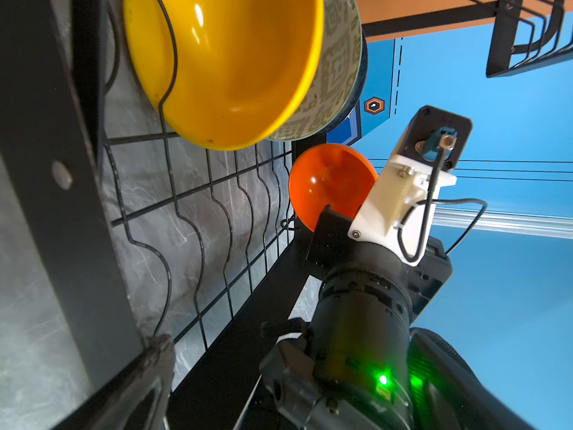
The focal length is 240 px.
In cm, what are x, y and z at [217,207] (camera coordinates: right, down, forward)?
(-6.6, -0.7, 23.2)

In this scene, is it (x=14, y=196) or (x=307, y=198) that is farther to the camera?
(x=307, y=198)

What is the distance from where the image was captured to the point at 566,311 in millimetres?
643

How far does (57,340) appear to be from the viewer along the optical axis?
12.9 centimetres

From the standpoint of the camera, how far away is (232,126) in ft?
0.454

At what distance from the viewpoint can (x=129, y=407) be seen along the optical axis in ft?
0.230

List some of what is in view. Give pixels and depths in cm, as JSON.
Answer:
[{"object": "pale green bowl", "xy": [332, 74], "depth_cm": 18.6}, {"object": "yellow bowl", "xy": [232, 70], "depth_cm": 14.1}]

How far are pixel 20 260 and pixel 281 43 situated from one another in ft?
0.506

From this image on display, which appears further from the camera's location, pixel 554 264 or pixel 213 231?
pixel 554 264

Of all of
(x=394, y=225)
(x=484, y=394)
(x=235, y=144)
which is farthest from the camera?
(x=394, y=225)

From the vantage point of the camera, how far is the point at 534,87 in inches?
16.07

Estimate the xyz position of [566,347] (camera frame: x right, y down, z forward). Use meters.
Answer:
(0.736, 0.326, 0.618)

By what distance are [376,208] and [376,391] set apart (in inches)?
4.08

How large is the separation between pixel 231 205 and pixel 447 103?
487mm

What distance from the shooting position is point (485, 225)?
774mm

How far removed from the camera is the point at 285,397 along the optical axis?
113 mm

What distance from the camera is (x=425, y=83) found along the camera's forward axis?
0.450 metres

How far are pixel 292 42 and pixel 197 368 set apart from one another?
0.799 ft
